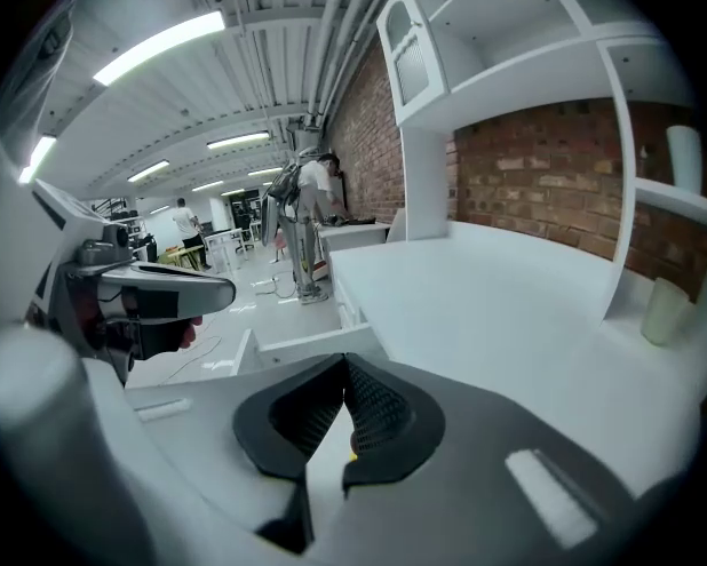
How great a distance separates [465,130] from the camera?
0.57m

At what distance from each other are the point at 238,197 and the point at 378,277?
517.5 centimetres

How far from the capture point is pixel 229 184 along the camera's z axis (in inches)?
143.23

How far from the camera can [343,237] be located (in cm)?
132.5

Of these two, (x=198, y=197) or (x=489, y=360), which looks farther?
(x=198, y=197)

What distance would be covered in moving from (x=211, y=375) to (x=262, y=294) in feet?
4.25

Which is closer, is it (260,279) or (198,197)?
(260,279)

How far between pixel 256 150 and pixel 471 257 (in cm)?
536.5

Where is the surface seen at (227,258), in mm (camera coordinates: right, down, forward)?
(-2813, -512, 3308)

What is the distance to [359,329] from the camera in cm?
34.3

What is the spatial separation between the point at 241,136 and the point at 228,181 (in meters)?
1.86

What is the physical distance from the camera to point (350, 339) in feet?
1.13

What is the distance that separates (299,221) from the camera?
4.726ft

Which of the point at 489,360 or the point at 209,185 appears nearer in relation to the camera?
the point at 489,360

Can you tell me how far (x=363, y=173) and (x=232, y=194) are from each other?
4.04m

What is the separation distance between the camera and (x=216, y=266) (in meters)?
3.27

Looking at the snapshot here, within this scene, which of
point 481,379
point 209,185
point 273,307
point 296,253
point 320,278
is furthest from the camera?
point 209,185

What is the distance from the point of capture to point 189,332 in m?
0.12

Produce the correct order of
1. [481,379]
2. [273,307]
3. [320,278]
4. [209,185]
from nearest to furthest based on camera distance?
1. [481,379]
2. [273,307]
3. [320,278]
4. [209,185]

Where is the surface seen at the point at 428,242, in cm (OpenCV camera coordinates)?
(33.1, -17.4, 72.0)

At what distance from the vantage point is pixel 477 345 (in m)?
0.20

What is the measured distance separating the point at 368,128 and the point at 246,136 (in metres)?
2.65

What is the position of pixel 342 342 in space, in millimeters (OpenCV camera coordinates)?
(-22, 121, 342)
